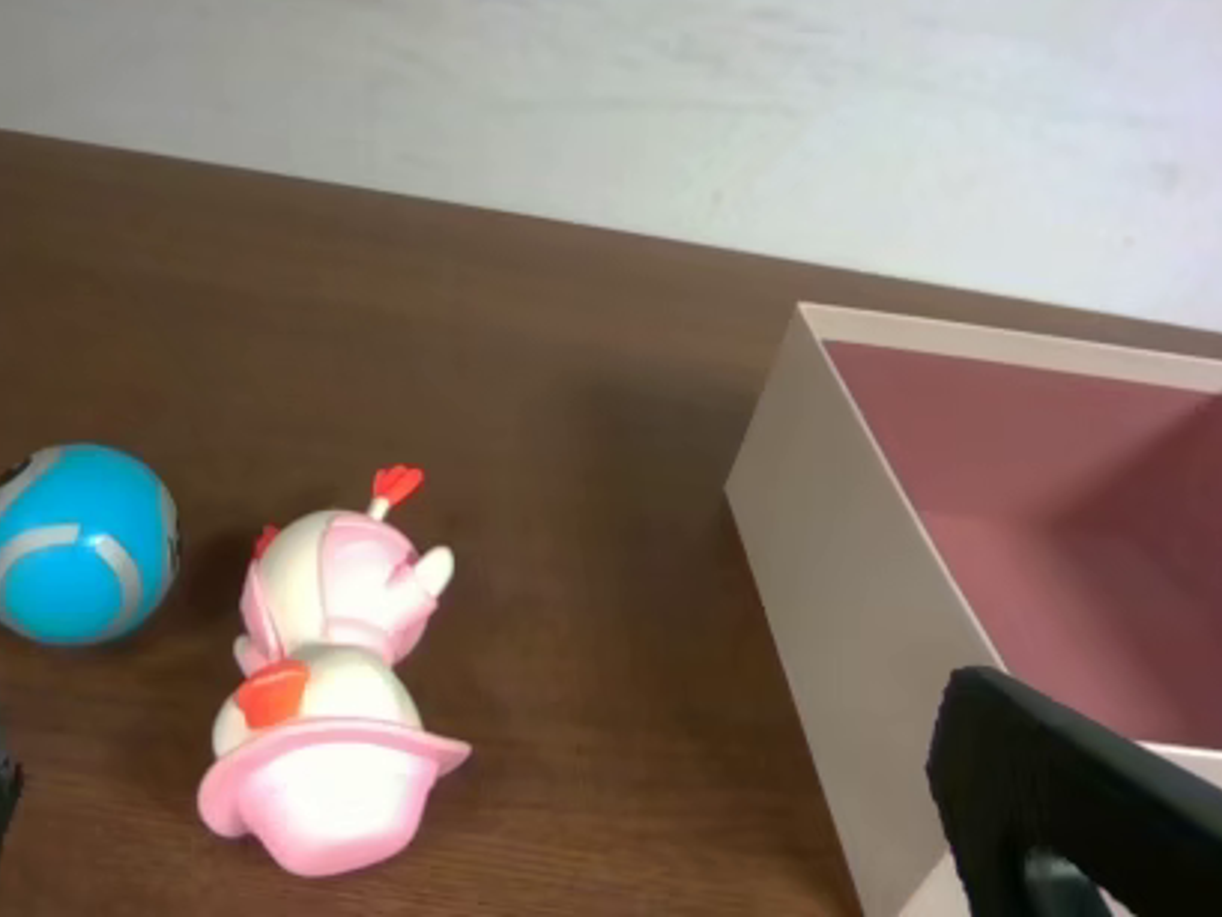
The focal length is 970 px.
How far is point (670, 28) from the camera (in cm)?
56.5
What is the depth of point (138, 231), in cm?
52.5
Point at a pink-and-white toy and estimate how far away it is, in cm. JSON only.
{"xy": [330, 766], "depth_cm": 22.8}
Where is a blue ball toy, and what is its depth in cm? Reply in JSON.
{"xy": [76, 524], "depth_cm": 26.5}
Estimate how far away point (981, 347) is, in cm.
36.9
